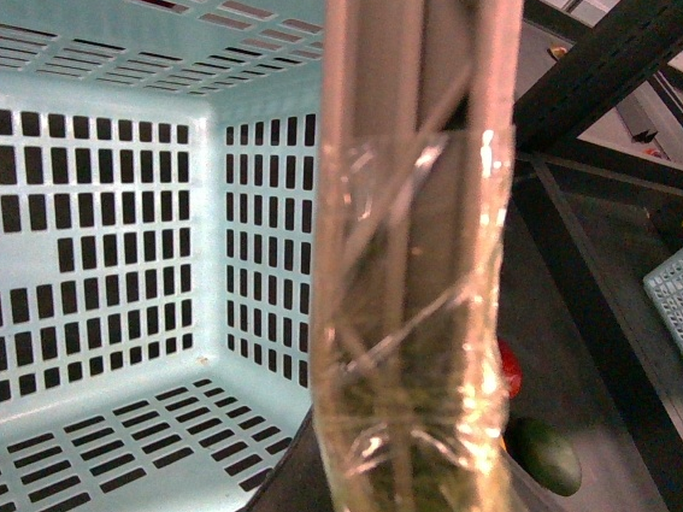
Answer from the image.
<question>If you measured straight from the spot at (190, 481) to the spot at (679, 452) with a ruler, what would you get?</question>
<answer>My estimate is 77.6 cm.</answer>
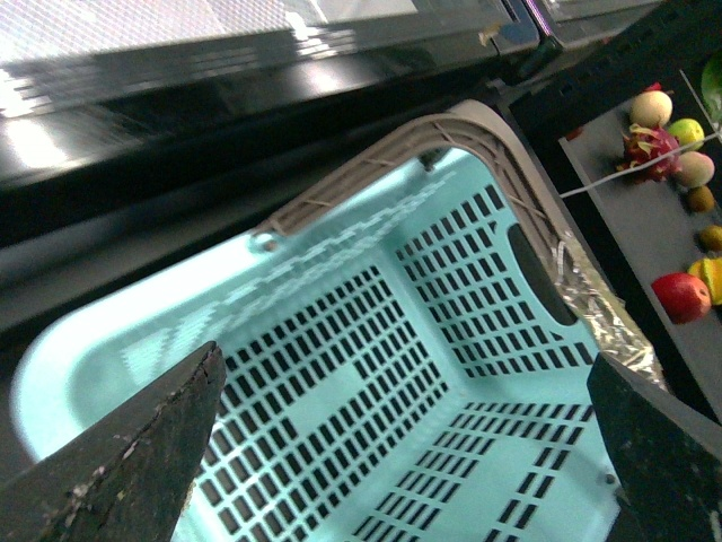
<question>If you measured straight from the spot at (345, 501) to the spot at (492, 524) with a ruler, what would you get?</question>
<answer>My estimate is 14.8 cm.</answer>
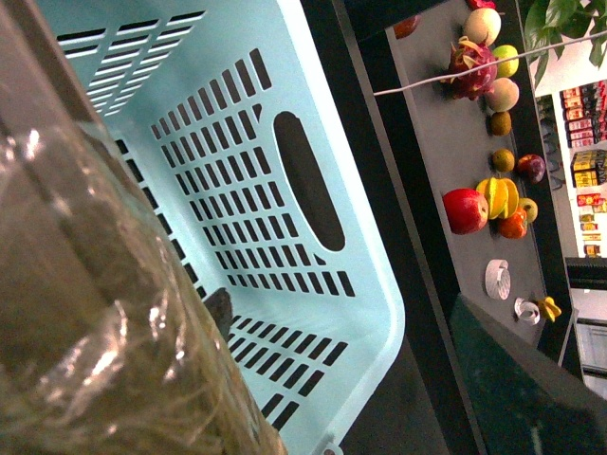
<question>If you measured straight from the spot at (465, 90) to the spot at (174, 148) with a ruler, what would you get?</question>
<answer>My estimate is 71.5 cm.</answer>
